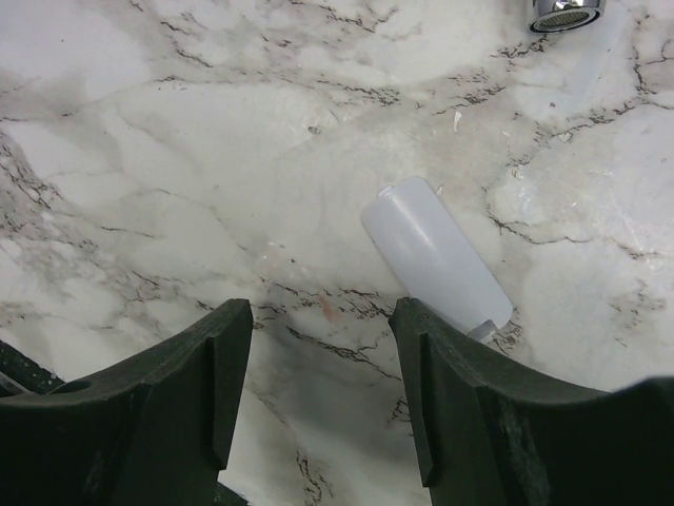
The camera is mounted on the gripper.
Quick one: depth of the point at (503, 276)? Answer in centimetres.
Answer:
14.4
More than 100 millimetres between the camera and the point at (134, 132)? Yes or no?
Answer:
Yes
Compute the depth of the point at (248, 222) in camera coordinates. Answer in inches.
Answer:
6.4
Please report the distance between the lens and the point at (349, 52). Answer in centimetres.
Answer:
15.1
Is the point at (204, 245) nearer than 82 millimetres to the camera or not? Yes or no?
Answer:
No
